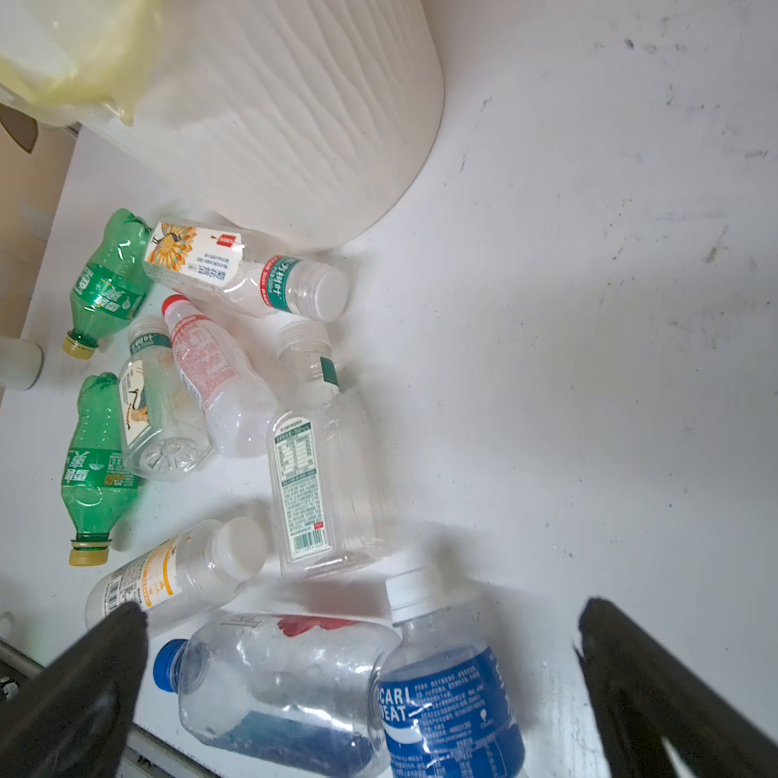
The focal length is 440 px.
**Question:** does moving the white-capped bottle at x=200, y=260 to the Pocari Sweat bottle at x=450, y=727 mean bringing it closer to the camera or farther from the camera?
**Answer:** closer

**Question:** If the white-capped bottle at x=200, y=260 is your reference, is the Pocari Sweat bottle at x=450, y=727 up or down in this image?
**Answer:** down

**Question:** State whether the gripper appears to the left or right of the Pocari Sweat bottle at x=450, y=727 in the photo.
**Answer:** left

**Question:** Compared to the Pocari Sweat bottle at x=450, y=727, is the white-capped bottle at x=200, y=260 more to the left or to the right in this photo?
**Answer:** left

